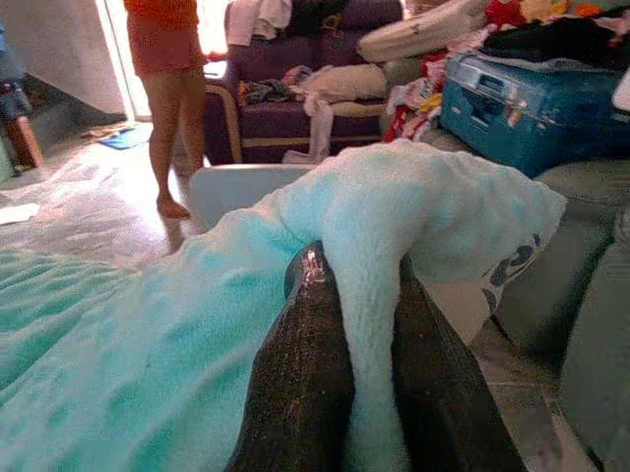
### How much larger is the depth of pixel 20,277 than that of pixel 49,370, in cm? Number only.
7.2

### please estimate depth for pixel 80,446
(in cm) Number only.
9.0

### Is pixel 283,358 nearer the camera than pixel 562,138, or is it the reverse?
pixel 283,358

### How far away does pixel 499,219 sit from the point where this was shot, in cm? Number only.
12.9

### Depth to pixel 526,106, please. (in cm) Number only.
100.0

### Pixel 49,370 and pixel 499,219: distance, in cm? Number only.
15.0

